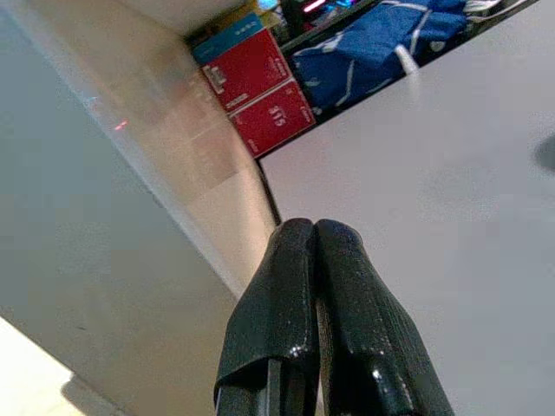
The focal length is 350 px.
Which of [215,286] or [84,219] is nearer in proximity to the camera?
[84,219]

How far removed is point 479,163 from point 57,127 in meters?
0.36

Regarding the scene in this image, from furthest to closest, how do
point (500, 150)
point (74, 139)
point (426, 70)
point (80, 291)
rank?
point (426, 70), point (500, 150), point (80, 291), point (74, 139)

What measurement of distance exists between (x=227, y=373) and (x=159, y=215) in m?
0.09

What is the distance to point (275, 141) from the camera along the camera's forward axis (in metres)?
0.73

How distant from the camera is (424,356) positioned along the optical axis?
0.203 ft

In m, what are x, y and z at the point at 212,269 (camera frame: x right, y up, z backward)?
(-0.029, -0.027, -0.151)

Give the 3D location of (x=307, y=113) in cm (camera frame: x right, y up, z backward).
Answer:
(5.6, 19.4, -72.6)

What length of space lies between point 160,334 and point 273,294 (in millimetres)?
114

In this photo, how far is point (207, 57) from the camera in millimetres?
687

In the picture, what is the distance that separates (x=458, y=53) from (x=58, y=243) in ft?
2.38

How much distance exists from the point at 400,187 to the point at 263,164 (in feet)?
1.10

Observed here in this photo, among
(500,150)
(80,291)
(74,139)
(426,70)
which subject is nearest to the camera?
(74,139)

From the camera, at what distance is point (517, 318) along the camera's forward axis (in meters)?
0.21

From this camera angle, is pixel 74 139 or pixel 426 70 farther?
pixel 426 70

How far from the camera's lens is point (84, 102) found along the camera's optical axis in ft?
0.39

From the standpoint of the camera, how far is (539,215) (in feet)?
0.86

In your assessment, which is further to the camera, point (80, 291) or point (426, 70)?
point (426, 70)

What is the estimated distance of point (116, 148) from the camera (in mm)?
125

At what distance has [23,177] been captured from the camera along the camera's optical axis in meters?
0.12

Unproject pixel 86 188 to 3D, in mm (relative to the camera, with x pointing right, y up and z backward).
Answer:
(-70, 7, -127)

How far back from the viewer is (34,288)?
0.14 meters

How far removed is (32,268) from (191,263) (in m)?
0.06
